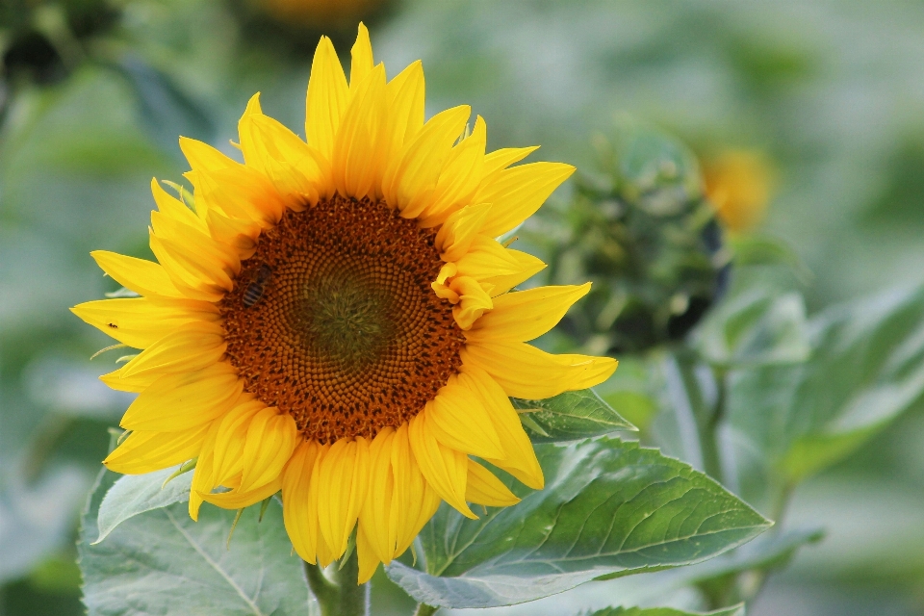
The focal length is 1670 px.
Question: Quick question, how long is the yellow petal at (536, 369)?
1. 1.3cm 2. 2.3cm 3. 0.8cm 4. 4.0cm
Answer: 4.

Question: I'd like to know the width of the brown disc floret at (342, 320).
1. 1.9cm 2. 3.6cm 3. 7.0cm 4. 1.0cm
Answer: 3.

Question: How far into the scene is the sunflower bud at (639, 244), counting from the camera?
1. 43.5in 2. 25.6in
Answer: 2.

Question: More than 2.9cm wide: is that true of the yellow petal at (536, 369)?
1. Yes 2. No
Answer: 2.

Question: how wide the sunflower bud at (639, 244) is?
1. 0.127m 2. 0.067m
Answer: 2.

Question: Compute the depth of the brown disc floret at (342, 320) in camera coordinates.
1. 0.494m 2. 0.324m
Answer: 1.

